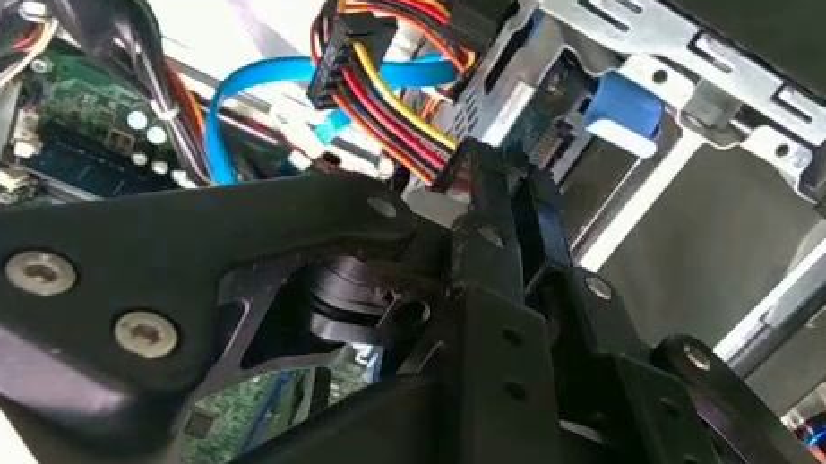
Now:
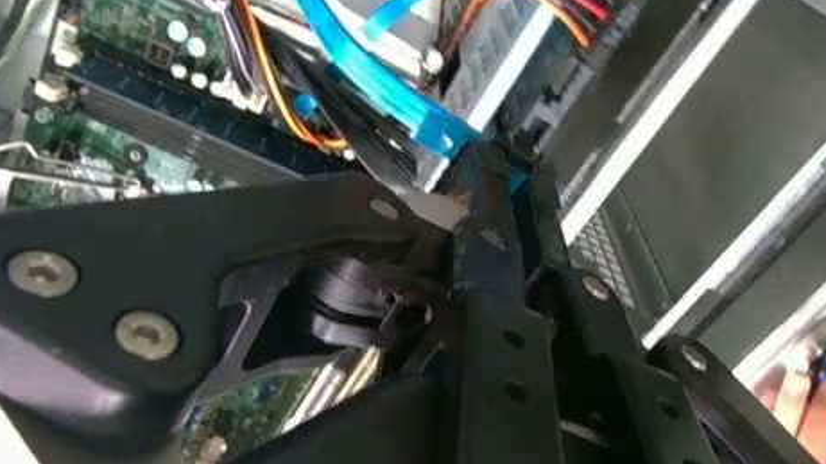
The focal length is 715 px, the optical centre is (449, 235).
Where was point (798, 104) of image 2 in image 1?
[750, 229]
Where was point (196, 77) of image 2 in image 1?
[156, 165]
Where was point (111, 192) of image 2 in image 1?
hidden
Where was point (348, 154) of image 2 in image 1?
hidden
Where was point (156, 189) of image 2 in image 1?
hidden
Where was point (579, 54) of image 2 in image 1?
hidden
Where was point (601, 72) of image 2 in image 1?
hidden
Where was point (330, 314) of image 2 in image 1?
moved
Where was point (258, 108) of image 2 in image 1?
hidden
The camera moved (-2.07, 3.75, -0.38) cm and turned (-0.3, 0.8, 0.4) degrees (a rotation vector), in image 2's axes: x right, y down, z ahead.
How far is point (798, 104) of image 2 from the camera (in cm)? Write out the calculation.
Match in image 1: (750, 229)
Lens distortion: small
Without the rotation = (750, 229) rotated by (0.3, -0.8, -0.4) degrees = (738, 223)
Disparity in y = 223 - 104 = 119 px
Pixels from centre = 223 - 235 = -12 px
Depth = (focal length * move down - pixels from centre * move ahead) / disparity = (715 * 3.75 - (-12) * (-0.38)) / 119 = (2681.25 - 4.56) / 119 = 2676.69 / 119 = 22.5 cm
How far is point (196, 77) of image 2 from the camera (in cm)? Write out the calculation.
Match in image 1: (156, 165)
Lens distortion: small
Without the rotation = (156, 165) rotated by (0.3, -0.8, -0.4) degrees = (144, 163)
Disparity in y = 163 - 77 = 86 px
Pixels from centre = 163 - 235 = -72 px
Depth = (focal length * move down - pixels from centre * move ahead) / disparity = (715 * 3.75 - (-72) * (-0.38)) / 86 = (2681.25 - 27.36) / 86 = 2653.89 / 86 = 30.9 cm
